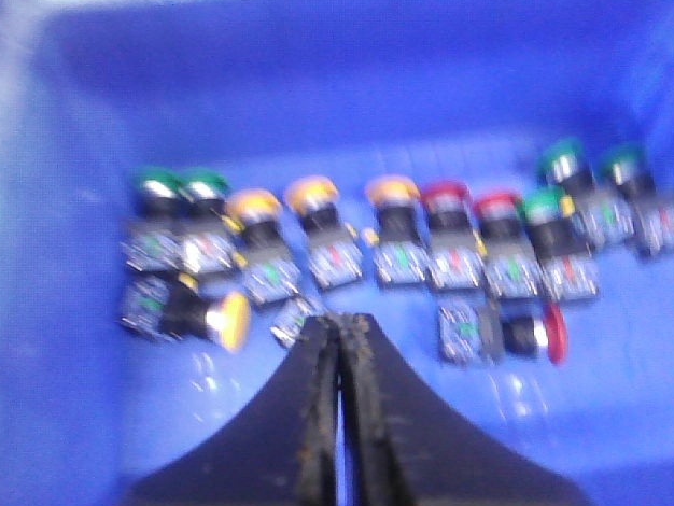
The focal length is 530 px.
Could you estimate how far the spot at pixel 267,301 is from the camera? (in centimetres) The spot at pixel 267,301 lies at roughly 35.8cm from the camera.
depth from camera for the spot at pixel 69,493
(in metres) The spot at pixel 69,493 lies at roughly 0.263m from the camera.
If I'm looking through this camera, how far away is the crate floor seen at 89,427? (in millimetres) The distance between the lens and the crate floor seen at 89,427 is 293mm.
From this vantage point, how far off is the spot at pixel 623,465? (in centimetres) In this image, the depth of the spot at pixel 623,465 is roughly 33.2cm.
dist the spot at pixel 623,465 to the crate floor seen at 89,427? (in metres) From the spot at pixel 623,465 to the crate floor seen at 89,427 it is 0.314m.
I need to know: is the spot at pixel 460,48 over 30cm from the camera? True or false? True
